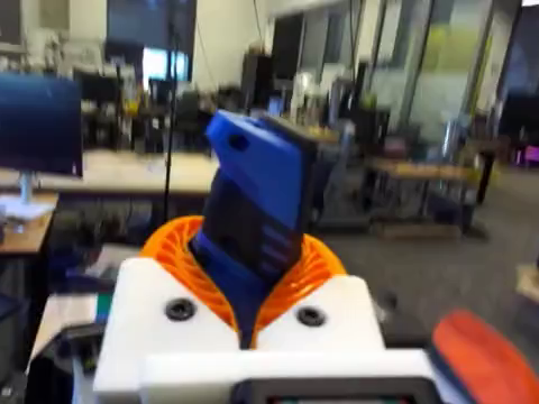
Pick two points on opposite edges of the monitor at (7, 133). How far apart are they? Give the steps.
True size ≈ 39.1 cm
Endpoints: (5, 166), (12, 74)
Size in the image = sqrt((12 - 5)^2 + (166 - 74)^2) = 92 px
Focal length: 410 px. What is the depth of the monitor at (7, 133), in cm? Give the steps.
Depth = focal length * true size / size in the image = 410 * 39.1 / 92 = 174.2 cm
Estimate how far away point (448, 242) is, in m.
4.15
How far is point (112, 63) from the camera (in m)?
4.08
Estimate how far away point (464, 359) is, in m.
0.67
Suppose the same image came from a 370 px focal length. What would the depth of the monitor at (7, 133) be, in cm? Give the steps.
Depth = focal length * true size / size in the image = 370 * 39.1 / 92 = 157.2 cm
